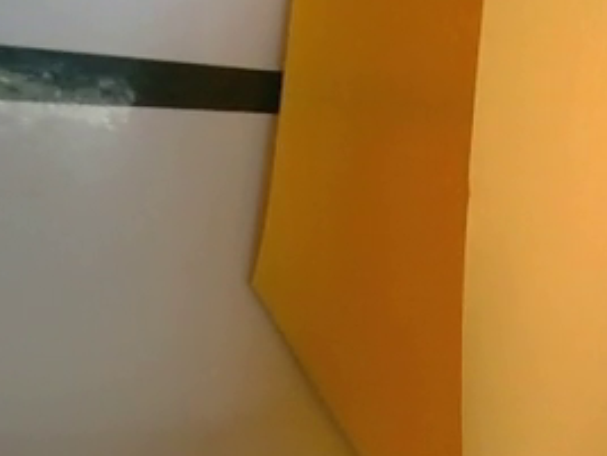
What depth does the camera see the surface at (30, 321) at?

0.076 m or so.

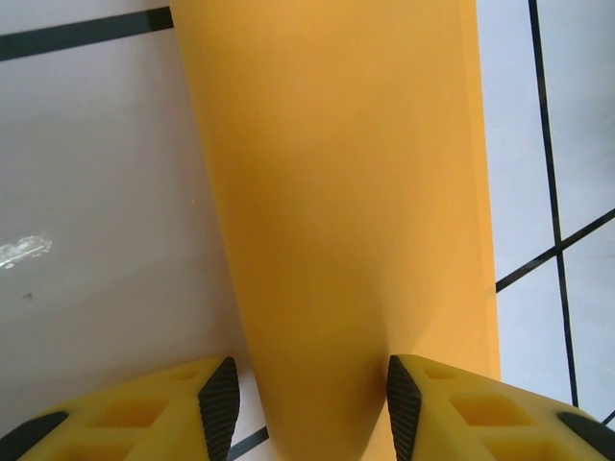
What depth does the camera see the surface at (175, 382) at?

0.074 m or so.

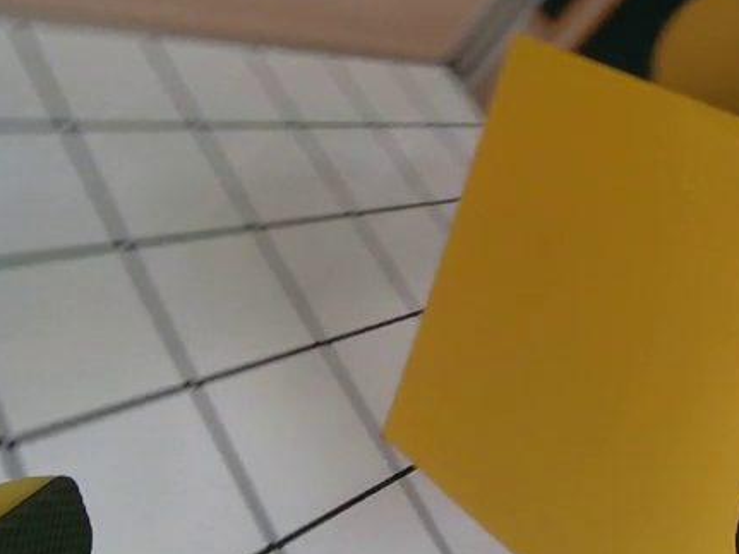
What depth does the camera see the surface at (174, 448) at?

0.364 m or so.

